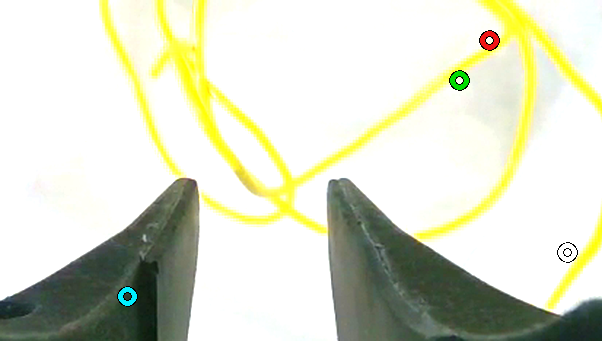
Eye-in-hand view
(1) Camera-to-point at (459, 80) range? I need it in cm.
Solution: 20.1
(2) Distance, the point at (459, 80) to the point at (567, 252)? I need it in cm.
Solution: 6.6
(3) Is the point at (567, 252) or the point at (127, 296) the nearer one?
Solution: point at (127, 296)
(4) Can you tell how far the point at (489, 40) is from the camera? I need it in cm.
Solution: 19.7
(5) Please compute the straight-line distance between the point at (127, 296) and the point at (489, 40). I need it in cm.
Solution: 15.3
